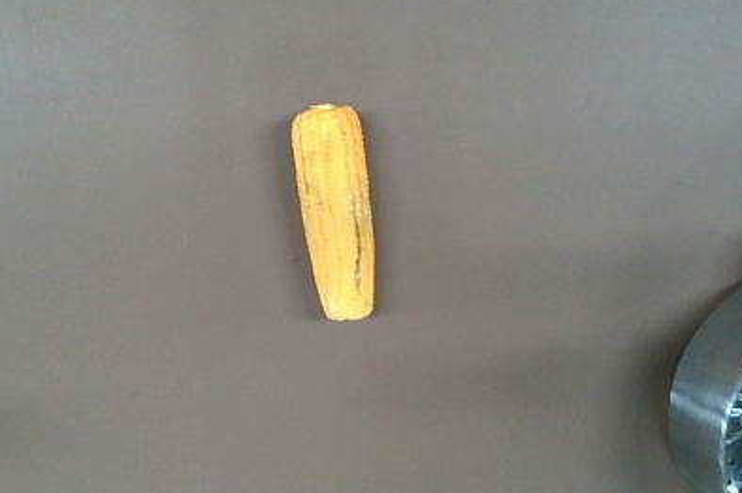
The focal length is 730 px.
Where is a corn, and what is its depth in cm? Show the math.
Pixel: (328, 136)
Edges: (323, 107), (350, 318)
Apparent span = sqrt((350 - 323)^2 + (318 - 107)^2) = 213 px
Real span ≈ 15.1 cm
Depth = focal length * real span / apparent span = 730 * 15.1 / 213 = 51.8 cm
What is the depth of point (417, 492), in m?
0.597
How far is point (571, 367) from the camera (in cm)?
57.8
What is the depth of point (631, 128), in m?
0.543
